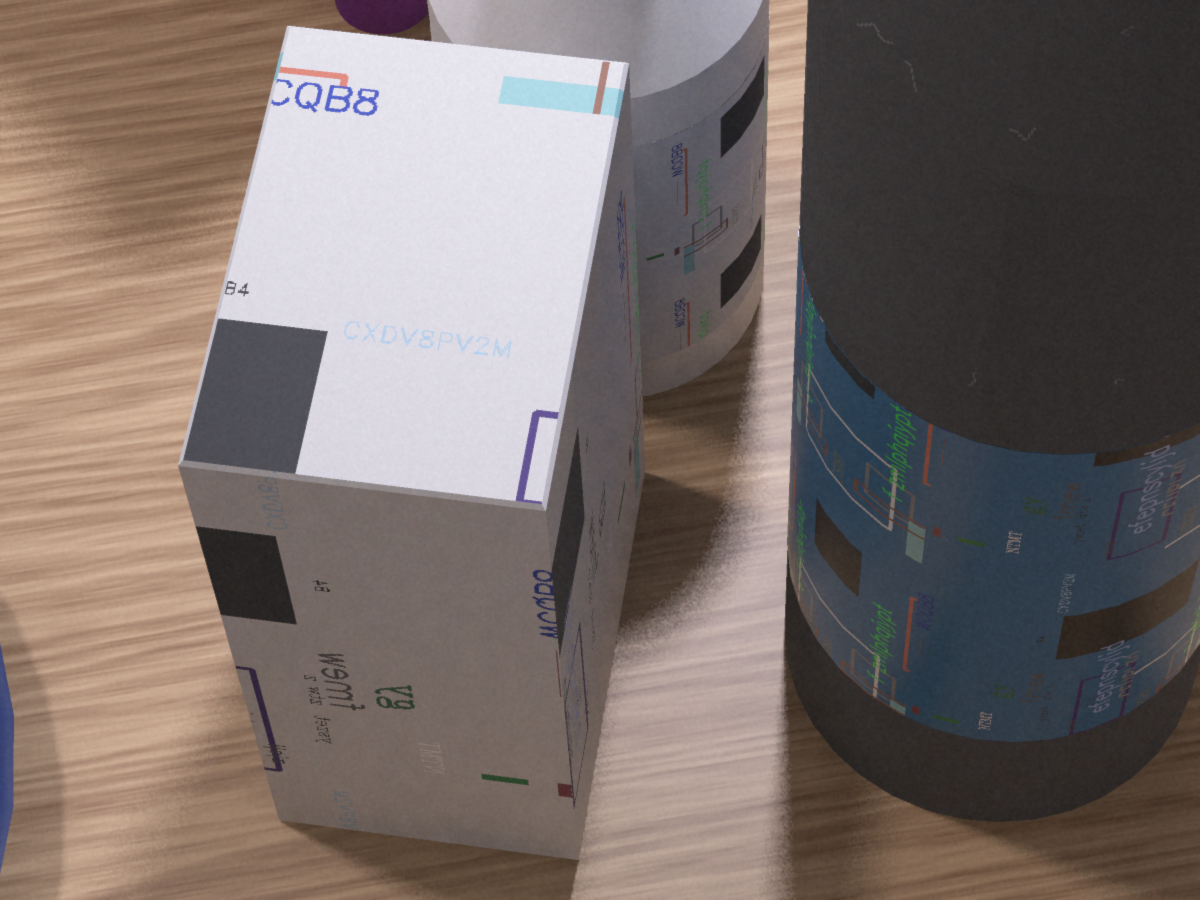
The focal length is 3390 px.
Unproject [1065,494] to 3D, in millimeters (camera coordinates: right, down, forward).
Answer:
(79, 8, 579)

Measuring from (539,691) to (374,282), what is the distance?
8.9cm

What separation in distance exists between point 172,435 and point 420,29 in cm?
12.2

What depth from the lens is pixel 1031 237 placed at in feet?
1.680

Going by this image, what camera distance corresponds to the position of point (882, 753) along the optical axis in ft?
2.268

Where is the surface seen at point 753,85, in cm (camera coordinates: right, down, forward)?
(3.1, -7.3, 68.3)

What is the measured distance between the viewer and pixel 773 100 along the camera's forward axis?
2.601 feet

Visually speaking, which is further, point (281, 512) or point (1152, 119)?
point (281, 512)

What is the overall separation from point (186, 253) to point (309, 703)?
0.529ft

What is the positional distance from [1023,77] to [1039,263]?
36 mm

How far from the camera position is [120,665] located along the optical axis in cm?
72.6

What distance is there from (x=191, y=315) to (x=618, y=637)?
0.127 m

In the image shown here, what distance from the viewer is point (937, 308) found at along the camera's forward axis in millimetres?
540

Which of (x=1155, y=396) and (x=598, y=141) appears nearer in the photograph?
(x=1155, y=396)

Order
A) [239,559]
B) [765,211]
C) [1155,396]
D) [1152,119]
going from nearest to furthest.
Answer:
[1152,119] → [1155,396] → [239,559] → [765,211]

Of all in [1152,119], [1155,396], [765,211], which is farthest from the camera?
[765,211]

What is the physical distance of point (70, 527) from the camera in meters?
0.743

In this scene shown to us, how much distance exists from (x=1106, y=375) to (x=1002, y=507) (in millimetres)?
47

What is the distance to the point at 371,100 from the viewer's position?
1.999 ft

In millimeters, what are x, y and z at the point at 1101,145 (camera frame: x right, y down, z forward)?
(73, -44, 495)

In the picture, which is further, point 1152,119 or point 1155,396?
point 1155,396

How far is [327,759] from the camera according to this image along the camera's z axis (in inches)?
26.54

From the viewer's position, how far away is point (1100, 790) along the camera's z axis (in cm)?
70.0
